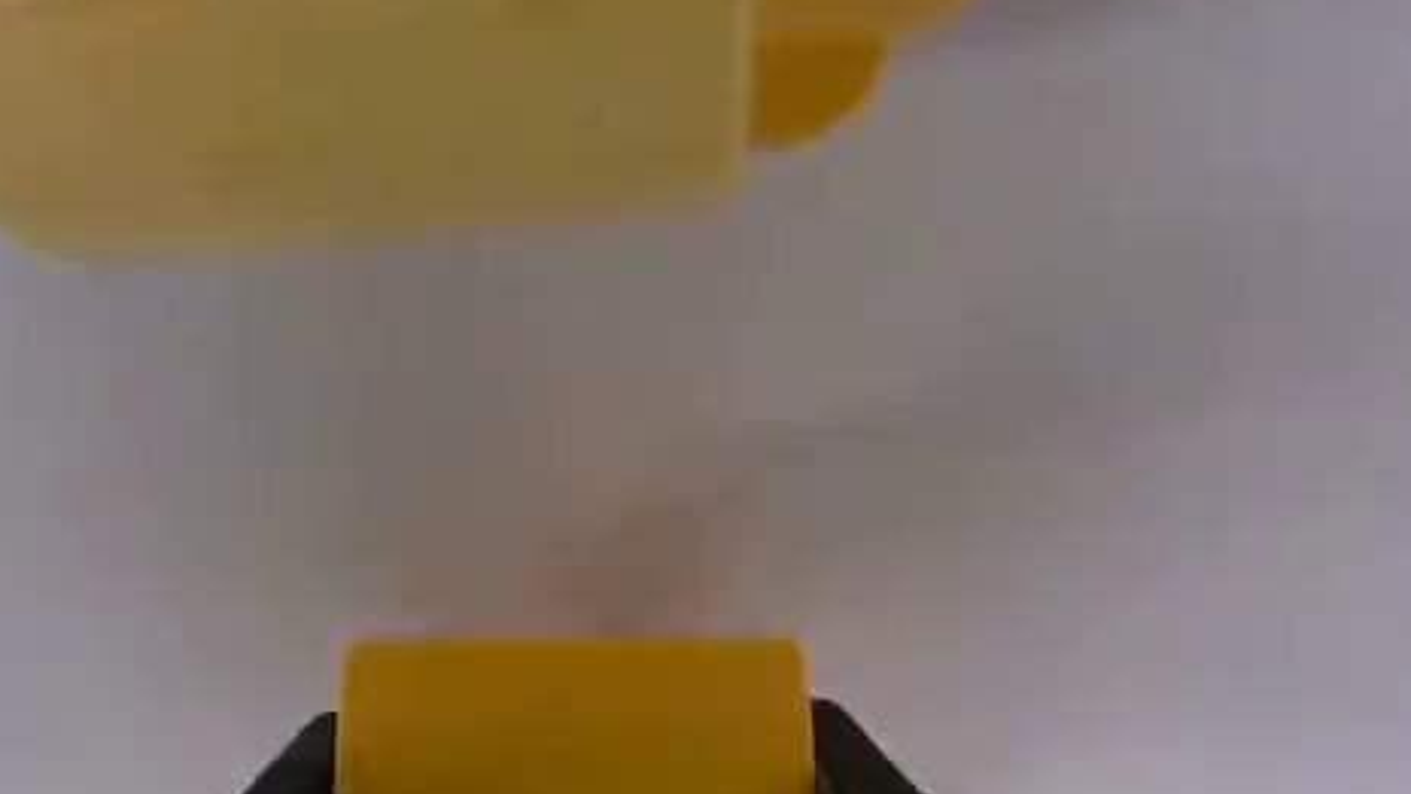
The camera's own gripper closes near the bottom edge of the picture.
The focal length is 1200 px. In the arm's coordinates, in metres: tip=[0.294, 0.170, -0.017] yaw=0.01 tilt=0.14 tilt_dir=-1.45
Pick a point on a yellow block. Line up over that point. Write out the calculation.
Yellow block: at (576, 765)
Spot straight below the gripper: (584, 773)
Error right in the picture: about -0.001 m
Error up in the picture: about 0.015 m
Picture right, in the arm's axes = (cos(yaw), sin(yaw)) = (cos(0.01), sin(0.01)) = (1.000, 0.010)
Picture up, in the arm's axes = (-sin(yaw), cos(yaw)) = (-0.010, 1.000)
Move = error right * picture right + error up * picture up = -0.001 * (1.000, 0.010) + 0.015 * (-0.010, 1.000) = (-0.001, 0.015) m
Goal = tip + move = (0.294, 0.170) + (-0.001, 0.015) = (0.293, 0.185) m
Distance to move = sqrt((-0.001)^2 + 0.015^2) = 0.015 m
Lined up already (within 0.02 m)? 0.015 < 0.02, so yes
